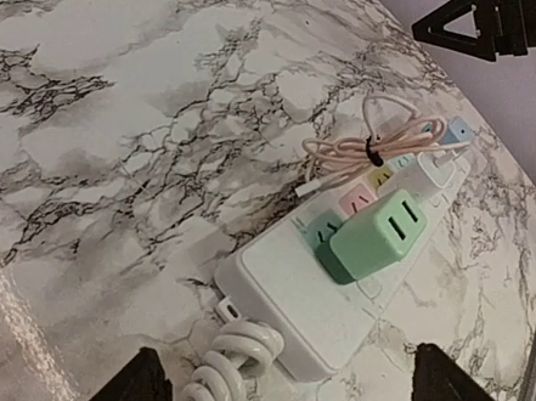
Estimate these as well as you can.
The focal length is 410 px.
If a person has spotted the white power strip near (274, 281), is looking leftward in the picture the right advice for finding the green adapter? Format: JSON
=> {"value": "no"}
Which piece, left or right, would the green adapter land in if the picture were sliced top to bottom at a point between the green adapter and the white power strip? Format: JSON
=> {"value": "right"}
